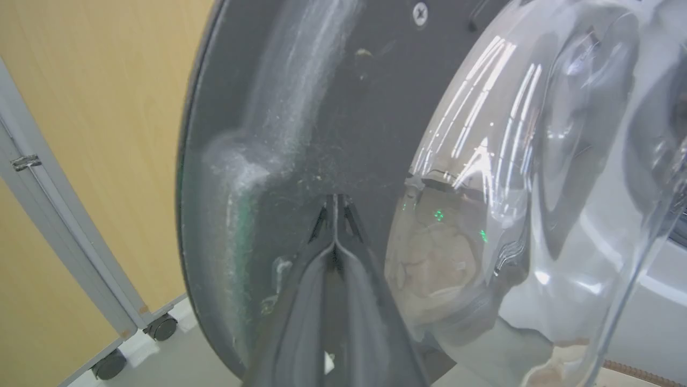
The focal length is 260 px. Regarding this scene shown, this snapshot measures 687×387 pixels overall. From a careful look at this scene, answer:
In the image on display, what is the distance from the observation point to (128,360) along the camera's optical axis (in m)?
0.638

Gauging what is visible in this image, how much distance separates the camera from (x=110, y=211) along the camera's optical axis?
521 mm

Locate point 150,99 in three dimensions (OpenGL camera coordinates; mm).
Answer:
(-360, 165, -488)

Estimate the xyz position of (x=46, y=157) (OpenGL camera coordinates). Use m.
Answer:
(-0.503, 0.049, -0.424)

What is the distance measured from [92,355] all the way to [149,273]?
0.787 feet

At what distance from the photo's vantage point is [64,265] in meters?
0.505

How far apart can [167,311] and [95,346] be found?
0.162 meters

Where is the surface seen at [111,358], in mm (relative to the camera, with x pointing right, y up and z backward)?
(-576, -437, -627)

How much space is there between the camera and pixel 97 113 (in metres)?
0.450

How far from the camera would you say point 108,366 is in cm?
61.4

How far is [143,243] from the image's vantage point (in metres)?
0.583

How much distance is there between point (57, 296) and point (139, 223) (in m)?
0.211

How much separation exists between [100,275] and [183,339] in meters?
0.257

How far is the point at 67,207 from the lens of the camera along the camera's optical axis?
1.562 ft

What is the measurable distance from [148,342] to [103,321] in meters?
0.134

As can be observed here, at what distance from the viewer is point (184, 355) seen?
0.621m

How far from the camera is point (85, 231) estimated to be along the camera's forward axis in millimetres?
521
